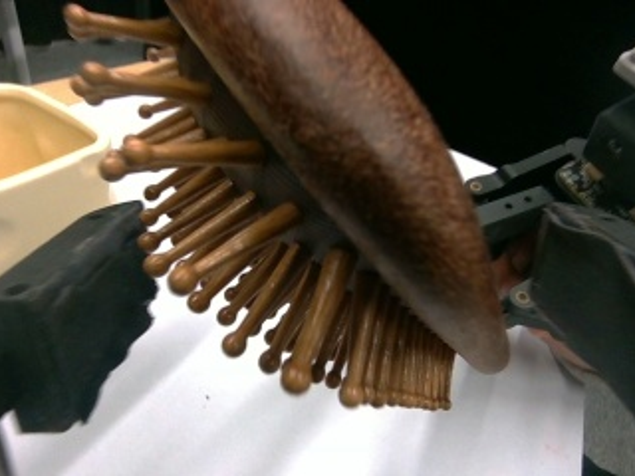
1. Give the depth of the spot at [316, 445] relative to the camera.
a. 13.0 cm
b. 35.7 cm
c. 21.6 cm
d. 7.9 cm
c
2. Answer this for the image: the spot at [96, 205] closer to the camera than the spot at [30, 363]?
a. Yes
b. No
b
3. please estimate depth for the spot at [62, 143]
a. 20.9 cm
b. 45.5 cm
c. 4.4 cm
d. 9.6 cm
a
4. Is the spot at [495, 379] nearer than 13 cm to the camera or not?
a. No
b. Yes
a
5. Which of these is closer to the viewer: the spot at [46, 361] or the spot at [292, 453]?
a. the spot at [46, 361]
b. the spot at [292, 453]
a
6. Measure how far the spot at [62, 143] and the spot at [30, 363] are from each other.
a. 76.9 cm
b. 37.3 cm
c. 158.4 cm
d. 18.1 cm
d
